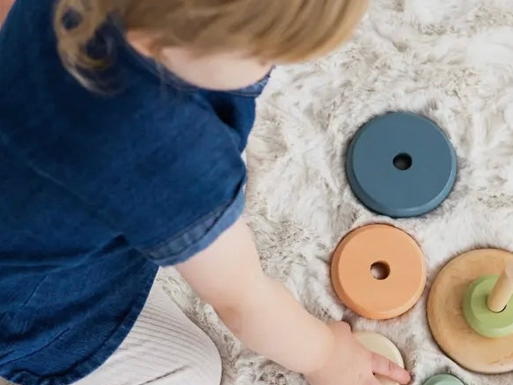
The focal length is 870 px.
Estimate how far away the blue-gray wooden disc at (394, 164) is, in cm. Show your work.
Edge pixels: (344, 164), (457, 164)
Real size ≈ 11.0 cm
Size in pixels = 457 - 344 = 113 px
Distance from the camera = focal length · real size / size in pixels = 870 · 11.0 / 113 = 84.7 cm
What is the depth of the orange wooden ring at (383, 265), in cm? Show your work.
Edge pixels: (329, 271), (426, 271)
Real size ≈ 9.1 cm
Size in pixels = 426 - 329 = 97 px
Distance from the camera = focal length · real size / size in pixels = 870 · 9.1 / 97 = 81.6 cm
